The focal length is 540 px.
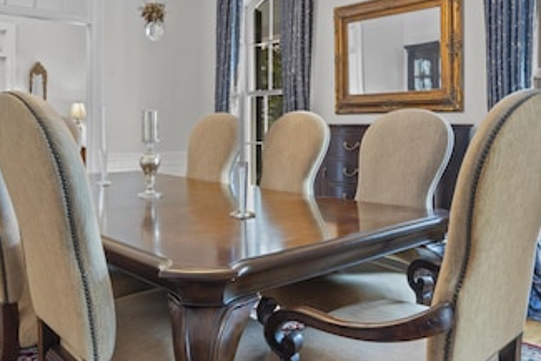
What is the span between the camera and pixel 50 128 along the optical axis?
1.10 m

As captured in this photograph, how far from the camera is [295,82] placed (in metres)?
4.49

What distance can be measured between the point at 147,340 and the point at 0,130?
0.61m

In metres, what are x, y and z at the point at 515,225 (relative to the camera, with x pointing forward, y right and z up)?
(1.11, 0.52, -0.09)

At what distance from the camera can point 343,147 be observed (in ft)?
12.4

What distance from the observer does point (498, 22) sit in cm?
299

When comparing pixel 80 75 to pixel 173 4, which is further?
pixel 80 75

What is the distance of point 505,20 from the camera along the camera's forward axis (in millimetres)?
2954

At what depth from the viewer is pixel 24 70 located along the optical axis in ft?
29.2

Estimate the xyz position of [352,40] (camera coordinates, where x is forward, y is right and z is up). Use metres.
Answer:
(4.09, 0.64, 1.10)

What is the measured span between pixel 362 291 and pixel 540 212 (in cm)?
78

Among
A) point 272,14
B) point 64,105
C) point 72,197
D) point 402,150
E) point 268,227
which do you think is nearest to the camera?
point 72,197

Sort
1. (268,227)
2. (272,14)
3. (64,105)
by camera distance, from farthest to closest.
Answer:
(64,105) > (272,14) > (268,227)

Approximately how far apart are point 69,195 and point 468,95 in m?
2.84

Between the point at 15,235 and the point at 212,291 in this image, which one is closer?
the point at 212,291

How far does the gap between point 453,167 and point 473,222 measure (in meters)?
2.28

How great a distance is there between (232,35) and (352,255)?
4.05 metres

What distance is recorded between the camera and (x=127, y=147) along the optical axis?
5492 millimetres

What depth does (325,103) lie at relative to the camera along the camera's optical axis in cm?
437

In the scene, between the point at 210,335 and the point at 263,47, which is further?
the point at 263,47

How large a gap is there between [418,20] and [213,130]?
1.64 metres

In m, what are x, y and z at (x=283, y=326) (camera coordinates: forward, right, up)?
(1.34, 0.04, -0.35)

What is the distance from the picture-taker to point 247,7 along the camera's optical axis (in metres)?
5.27
